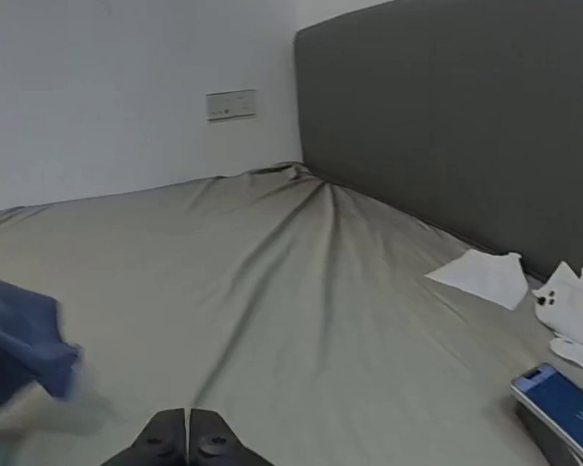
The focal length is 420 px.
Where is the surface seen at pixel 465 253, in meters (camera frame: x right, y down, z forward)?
(0.337, 0.038, 0.770)

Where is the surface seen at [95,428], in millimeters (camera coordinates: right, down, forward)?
(-200, 213, 379)

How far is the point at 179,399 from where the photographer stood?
0.435m

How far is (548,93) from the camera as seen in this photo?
1.813ft

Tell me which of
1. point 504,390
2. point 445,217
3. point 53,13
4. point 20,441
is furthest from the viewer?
point 53,13

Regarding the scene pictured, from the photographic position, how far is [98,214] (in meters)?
1.106

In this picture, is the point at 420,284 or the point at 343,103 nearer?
the point at 420,284

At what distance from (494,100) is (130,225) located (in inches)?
34.25

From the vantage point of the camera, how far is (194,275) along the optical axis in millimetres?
729

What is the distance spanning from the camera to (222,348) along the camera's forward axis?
52.6cm

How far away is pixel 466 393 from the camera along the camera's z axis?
43.3 centimetres

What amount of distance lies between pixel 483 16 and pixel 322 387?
2.120 ft

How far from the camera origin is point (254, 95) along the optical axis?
4.719ft

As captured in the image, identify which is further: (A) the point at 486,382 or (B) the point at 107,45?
(B) the point at 107,45

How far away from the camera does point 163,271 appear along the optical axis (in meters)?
0.752

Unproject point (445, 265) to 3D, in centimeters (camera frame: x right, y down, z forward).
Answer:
(28.2, 5.7, 73.6)

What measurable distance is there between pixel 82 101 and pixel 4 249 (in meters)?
0.600

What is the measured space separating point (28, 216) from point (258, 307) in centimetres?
93.9

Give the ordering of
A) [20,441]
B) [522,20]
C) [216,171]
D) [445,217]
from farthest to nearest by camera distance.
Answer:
1. [216,171]
2. [445,217]
3. [522,20]
4. [20,441]

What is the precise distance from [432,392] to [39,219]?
1150 millimetres

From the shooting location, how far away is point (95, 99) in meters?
1.226

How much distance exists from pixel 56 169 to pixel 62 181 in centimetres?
4.8

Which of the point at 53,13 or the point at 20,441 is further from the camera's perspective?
the point at 53,13
